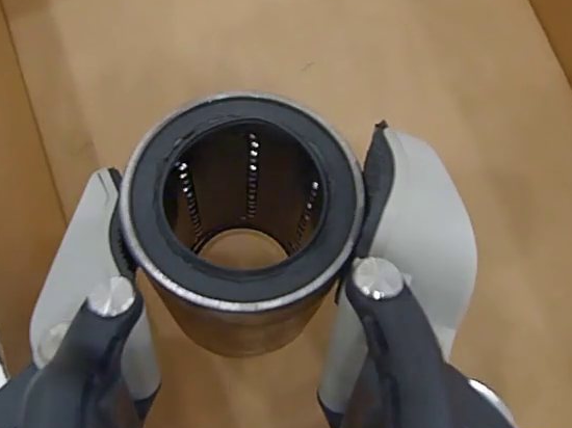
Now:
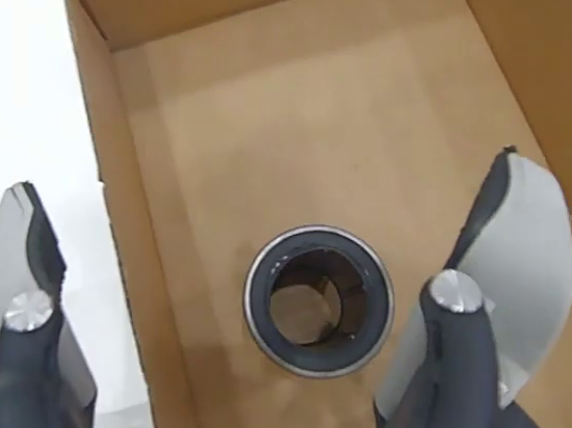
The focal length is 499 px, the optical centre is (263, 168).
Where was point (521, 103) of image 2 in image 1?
out of view
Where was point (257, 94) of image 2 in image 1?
out of view
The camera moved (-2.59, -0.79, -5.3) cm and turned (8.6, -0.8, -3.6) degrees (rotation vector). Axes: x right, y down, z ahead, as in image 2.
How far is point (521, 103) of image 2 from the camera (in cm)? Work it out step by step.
Same point in image 1: out of view, so can't triangulate
Depth by eye ≈ 25.4 cm
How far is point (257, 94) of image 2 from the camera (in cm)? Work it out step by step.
Same point in image 1: out of view, so can't triangulate
Depth by eye ≈ 26.5 cm
